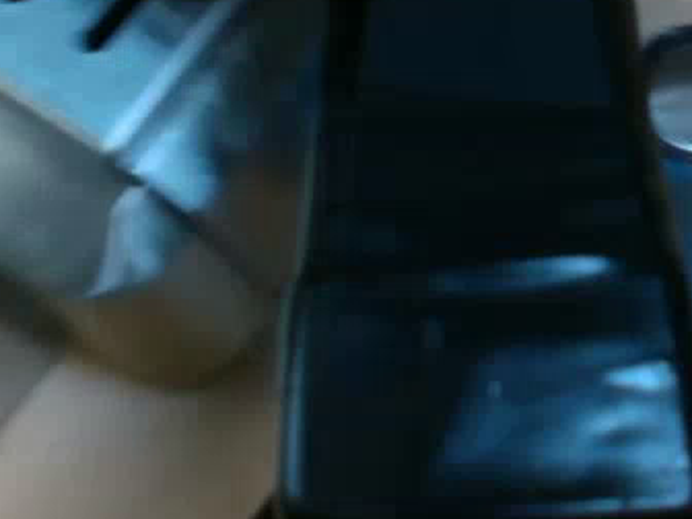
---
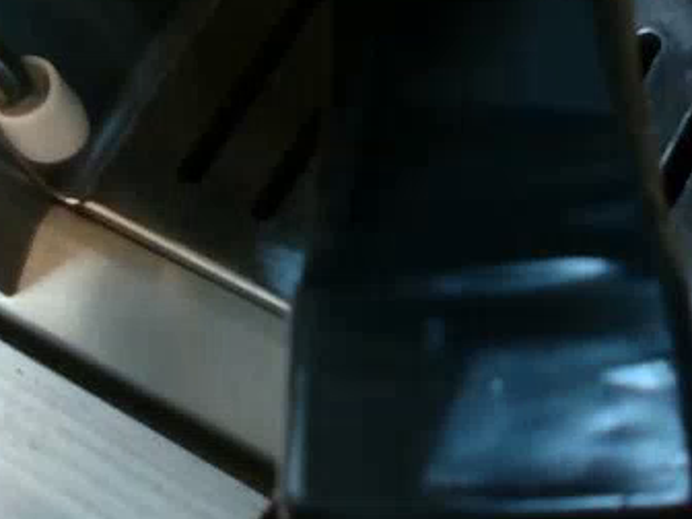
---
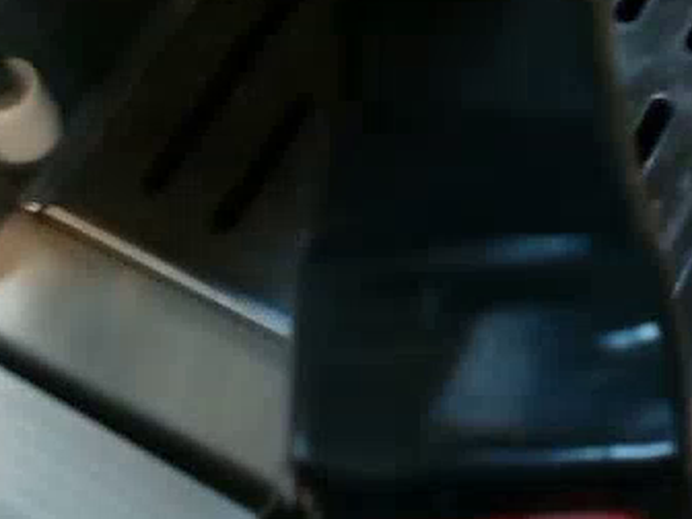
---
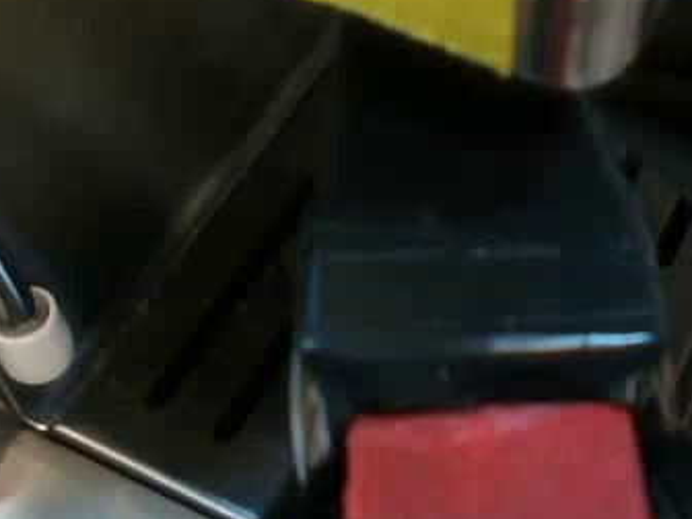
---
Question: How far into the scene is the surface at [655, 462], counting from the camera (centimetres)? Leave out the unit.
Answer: 10.3

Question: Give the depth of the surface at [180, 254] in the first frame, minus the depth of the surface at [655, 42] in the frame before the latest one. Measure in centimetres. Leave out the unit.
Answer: -4.8

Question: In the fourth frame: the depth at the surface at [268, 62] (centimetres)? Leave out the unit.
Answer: 29.2

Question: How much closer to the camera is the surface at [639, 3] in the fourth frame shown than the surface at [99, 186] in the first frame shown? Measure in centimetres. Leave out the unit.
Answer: 12.4

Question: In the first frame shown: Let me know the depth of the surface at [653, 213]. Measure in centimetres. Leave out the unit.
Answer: 7.9

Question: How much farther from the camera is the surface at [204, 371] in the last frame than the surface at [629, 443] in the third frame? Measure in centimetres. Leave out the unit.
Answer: 18.1

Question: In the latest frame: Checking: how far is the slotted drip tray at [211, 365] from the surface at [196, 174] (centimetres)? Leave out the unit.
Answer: 4.5

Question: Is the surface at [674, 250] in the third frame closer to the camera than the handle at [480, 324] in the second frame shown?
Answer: No

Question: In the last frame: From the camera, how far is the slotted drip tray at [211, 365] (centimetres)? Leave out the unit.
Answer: 26.1

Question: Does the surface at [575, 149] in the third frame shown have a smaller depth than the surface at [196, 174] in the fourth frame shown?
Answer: Yes

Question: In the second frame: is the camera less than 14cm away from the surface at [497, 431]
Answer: Yes

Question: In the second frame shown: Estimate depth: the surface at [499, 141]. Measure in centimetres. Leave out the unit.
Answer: 7.9

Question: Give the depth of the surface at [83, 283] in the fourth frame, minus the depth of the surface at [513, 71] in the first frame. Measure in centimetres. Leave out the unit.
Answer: 17.1

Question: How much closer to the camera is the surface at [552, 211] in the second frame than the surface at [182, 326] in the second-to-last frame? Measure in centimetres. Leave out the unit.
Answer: 15.6

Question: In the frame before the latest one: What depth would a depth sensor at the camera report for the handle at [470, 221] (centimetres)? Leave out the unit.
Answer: 8.7

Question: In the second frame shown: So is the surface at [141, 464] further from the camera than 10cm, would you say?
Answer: Yes

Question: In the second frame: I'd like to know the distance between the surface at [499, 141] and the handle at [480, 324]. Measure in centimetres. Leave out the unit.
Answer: 1.2

